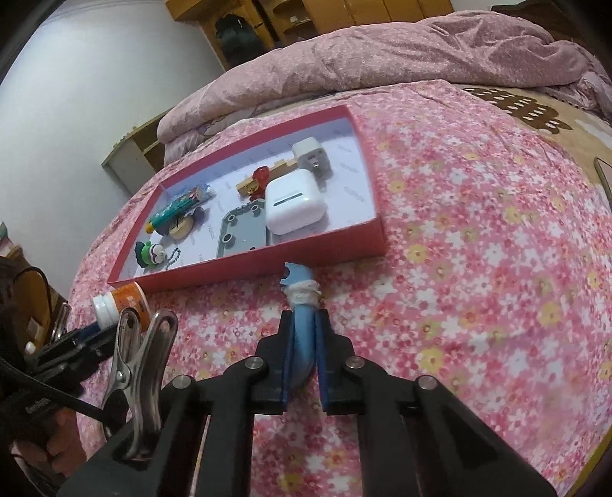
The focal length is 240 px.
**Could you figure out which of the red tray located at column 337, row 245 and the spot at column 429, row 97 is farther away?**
The spot at column 429, row 97 is the farther one.

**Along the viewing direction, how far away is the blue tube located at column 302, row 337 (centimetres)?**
Roughly 10.9 centimetres.

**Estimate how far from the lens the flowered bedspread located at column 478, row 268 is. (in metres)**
Somewhere near 0.104 metres.

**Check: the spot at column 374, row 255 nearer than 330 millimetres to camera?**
yep

